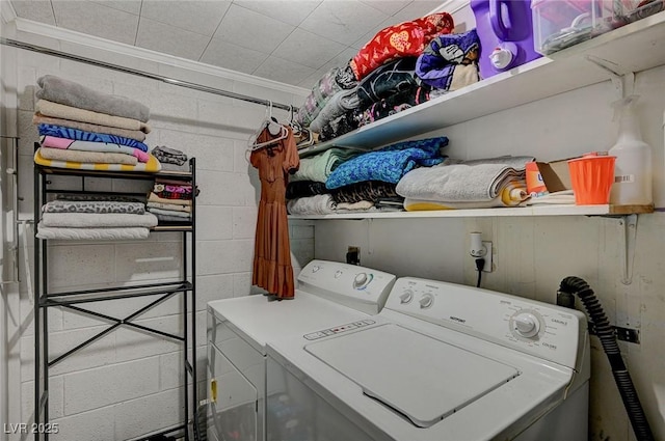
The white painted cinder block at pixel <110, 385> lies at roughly 151.4 centimetres from the camera.
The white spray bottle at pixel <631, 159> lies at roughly 83.6 centimetres from the camera.
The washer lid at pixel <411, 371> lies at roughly 87.8 centimetres from the camera.
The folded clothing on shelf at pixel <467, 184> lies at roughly 98.2 centimetres from the camera.
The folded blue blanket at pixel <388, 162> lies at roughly 122.4 centimetres from the camera.
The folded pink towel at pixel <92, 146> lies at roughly 125.8 centimetres from the camera.
